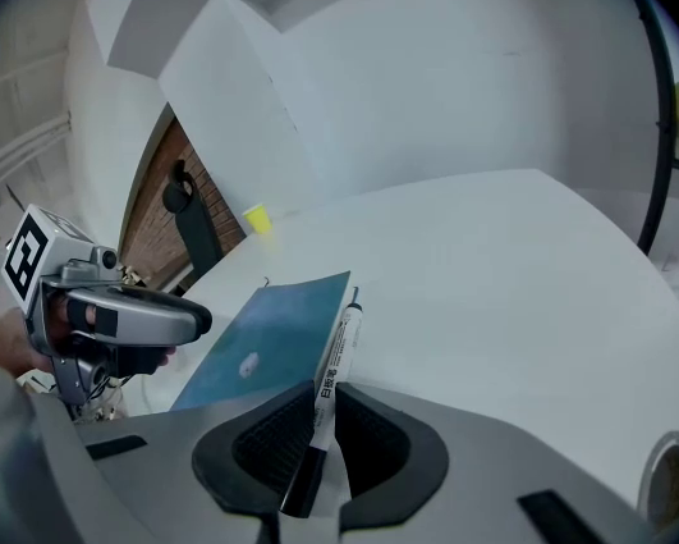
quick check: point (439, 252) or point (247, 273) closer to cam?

Point (439, 252).

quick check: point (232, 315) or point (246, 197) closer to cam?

Point (232, 315).

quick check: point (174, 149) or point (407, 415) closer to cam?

Point (407, 415).

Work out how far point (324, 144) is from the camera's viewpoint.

529mm.

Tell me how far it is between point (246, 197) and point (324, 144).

312mm.

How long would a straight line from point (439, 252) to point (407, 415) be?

175mm.

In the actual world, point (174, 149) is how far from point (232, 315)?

1145mm.

